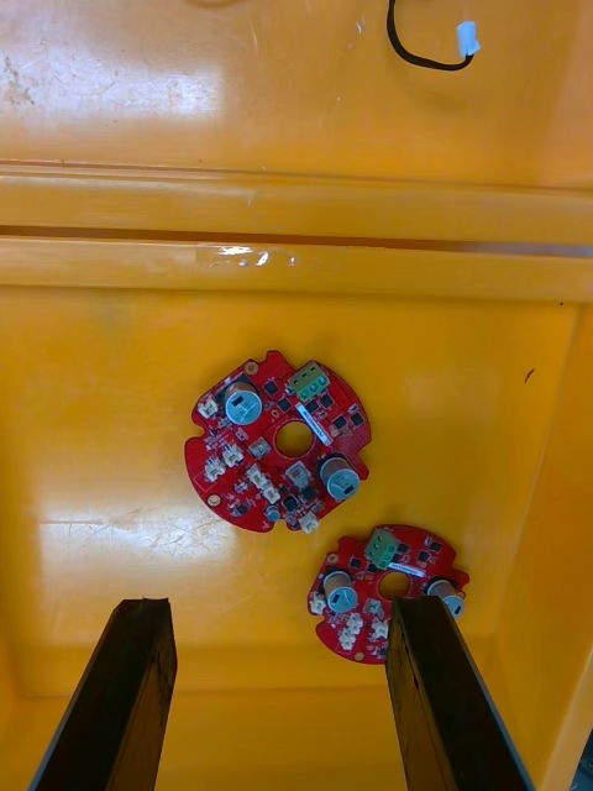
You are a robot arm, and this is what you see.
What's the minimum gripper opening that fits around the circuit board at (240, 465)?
3.6 inches
